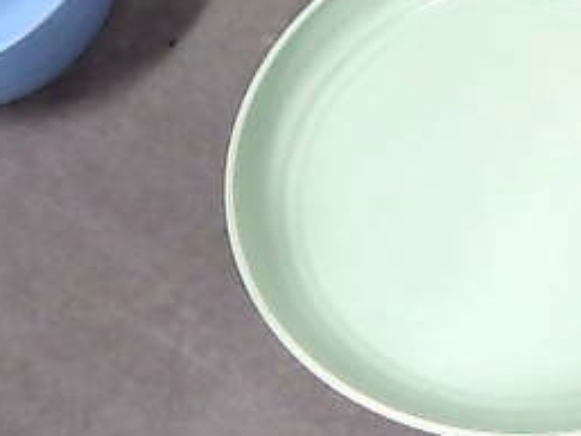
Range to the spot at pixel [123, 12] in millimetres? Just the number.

444

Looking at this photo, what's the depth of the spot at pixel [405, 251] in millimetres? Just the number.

353

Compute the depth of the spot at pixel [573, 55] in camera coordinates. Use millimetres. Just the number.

373

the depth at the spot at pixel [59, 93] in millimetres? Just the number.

432

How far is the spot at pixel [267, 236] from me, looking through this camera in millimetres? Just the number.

357

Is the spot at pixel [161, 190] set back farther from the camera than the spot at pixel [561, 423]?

yes

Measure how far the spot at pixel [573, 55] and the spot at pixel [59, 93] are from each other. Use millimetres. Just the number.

206

